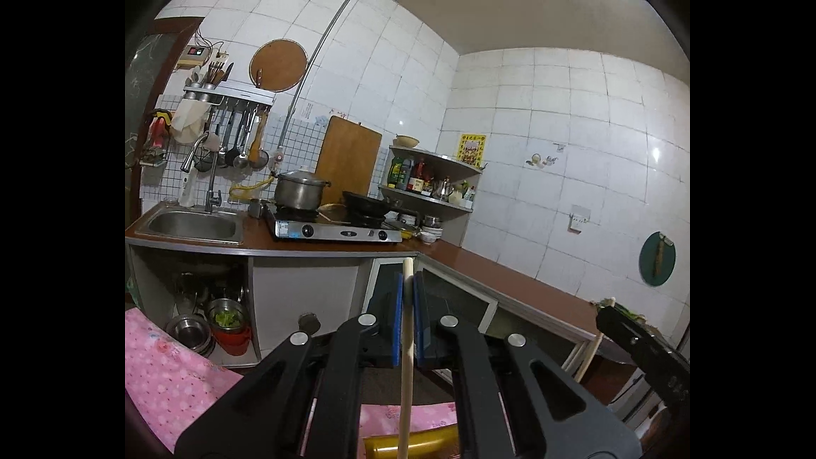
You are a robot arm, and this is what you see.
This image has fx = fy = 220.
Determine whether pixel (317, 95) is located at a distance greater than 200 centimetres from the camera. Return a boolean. false
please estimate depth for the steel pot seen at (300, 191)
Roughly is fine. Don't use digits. eighty-nine centimetres
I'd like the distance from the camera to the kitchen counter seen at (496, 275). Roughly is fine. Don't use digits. one hundred sixteen centimetres
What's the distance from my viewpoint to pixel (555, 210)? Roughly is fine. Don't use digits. one hundred twenty-three centimetres
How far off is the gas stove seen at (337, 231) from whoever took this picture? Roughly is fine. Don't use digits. ninety-six centimetres
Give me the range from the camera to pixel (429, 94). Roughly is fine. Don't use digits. one hundred seventy-three centimetres
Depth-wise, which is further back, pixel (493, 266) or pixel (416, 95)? pixel (416, 95)
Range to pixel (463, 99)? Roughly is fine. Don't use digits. one hundred seventy-nine centimetres
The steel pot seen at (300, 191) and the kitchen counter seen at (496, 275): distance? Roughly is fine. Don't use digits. one hundred twelve centimetres
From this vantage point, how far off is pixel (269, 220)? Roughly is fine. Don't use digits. eighty-seven centimetres
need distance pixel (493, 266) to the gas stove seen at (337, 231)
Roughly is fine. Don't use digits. one hundred three centimetres
